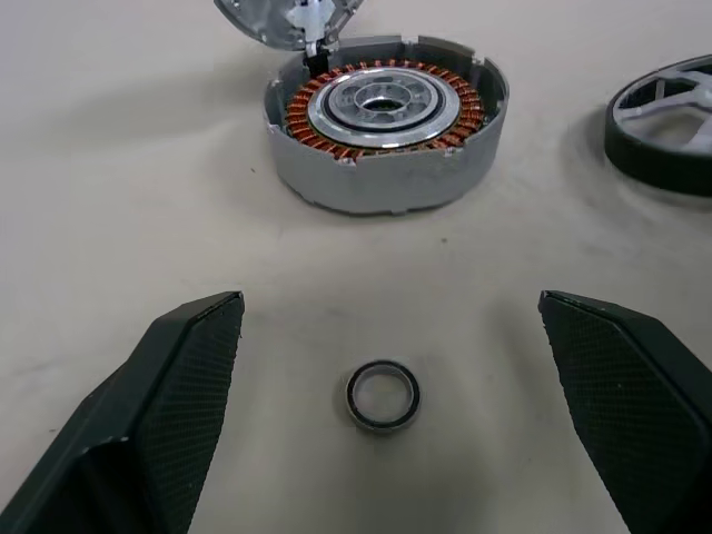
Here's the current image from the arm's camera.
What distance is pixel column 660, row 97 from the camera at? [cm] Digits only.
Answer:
17.7
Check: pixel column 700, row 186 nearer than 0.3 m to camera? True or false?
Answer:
True.
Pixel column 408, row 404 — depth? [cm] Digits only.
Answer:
11.3
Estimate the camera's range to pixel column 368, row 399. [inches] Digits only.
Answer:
4.5
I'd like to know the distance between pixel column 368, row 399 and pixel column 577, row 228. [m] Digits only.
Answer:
0.094
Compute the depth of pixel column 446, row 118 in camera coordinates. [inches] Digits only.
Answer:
6.2
